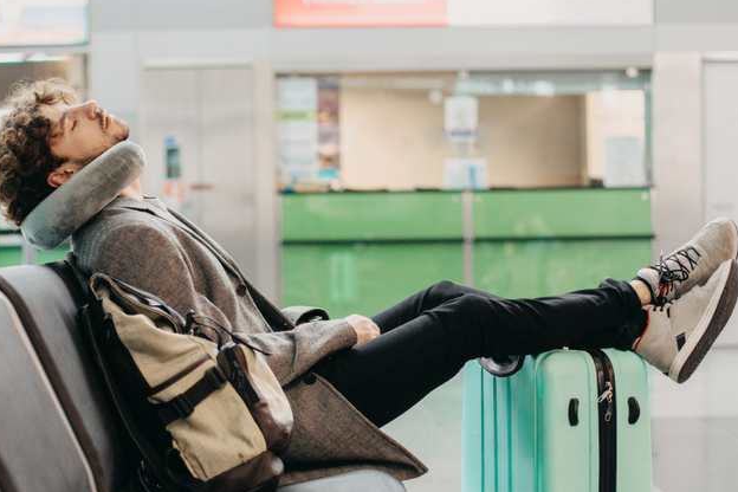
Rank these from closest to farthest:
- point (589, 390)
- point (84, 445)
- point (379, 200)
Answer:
1. point (84, 445)
2. point (589, 390)
3. point (379, 200)

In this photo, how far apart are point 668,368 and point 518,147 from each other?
20.9 ft

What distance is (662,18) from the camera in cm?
800

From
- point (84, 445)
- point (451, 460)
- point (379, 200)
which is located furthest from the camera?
point (379, 200)

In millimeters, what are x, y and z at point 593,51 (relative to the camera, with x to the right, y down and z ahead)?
(1983, -1726, 7935)

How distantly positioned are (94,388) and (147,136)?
6364mm

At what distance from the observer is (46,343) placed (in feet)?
4.52

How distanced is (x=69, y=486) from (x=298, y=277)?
6.42 m

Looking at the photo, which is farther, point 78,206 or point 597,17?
point 597,17

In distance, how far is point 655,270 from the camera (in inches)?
88.9

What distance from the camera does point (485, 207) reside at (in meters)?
7.74

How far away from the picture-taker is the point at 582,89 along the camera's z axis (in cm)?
809

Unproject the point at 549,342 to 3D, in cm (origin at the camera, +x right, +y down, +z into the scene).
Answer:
(42, 22, 201)

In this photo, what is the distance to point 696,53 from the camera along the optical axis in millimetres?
8054

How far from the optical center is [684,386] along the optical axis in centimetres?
591

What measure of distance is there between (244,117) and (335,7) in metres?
1.26

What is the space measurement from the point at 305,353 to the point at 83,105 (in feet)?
3.19

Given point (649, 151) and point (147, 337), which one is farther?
point (649, 151)

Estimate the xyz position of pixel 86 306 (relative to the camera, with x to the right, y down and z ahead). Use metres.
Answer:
(-0.56, 0.12, 1.65)

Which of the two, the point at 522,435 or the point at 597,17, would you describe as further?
the point at 597,17

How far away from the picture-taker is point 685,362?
2.16m

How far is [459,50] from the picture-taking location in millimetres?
7857

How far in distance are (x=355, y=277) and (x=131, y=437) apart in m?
6.07
